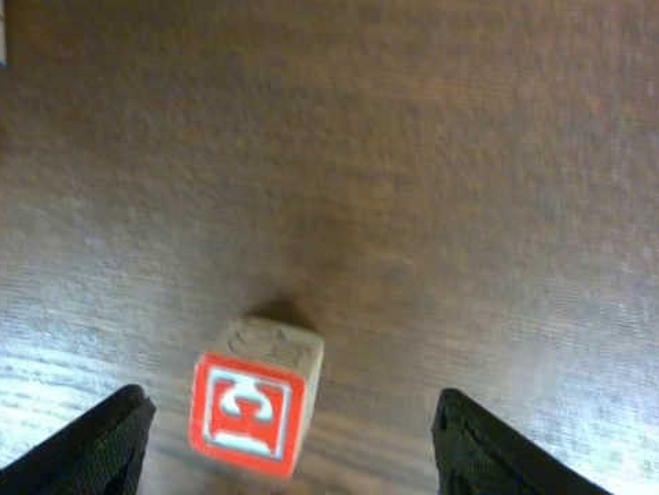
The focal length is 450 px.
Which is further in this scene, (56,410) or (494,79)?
(56,410)

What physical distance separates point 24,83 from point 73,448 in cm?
13.5

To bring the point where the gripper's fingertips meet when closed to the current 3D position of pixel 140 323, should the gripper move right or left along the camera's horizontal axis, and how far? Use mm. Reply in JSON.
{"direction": "left", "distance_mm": 57}

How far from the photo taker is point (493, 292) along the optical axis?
0.133m

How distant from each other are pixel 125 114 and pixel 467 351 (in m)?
0.130

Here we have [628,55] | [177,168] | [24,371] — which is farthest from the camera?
[24,371]

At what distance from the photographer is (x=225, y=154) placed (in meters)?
0.137

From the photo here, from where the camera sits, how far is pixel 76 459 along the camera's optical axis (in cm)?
6.2

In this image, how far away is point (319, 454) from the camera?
0.149 m

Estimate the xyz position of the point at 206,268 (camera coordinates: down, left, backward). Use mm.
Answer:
(7, 41, -143)

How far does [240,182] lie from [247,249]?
2.1 cm

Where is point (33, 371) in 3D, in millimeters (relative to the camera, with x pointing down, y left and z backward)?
(48, 113, -160)

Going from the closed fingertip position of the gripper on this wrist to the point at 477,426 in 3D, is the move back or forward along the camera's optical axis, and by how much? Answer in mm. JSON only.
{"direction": "back", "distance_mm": 17}

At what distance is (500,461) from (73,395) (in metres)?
0.153

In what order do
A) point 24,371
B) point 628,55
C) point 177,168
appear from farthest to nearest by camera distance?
1. point 24,371
2. point 177,168
3. point 628,55

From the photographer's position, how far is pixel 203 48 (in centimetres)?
13.2

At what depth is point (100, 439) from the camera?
0.069 meters

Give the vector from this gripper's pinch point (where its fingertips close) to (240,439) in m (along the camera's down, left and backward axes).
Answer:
(0.017, 0.015, -0.023)

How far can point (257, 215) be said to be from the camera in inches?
5.45

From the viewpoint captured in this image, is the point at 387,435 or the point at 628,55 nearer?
the point at 628,55

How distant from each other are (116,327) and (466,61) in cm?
14.0

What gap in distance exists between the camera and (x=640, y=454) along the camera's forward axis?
134mm

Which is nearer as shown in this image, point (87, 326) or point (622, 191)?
point (622, 191)

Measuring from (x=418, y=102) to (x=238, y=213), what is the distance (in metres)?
0.062

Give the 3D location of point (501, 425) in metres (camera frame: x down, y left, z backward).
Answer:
(0.030, -0.029, -0.078)

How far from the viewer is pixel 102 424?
0.234 ft

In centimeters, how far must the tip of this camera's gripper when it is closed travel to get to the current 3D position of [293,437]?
2.6
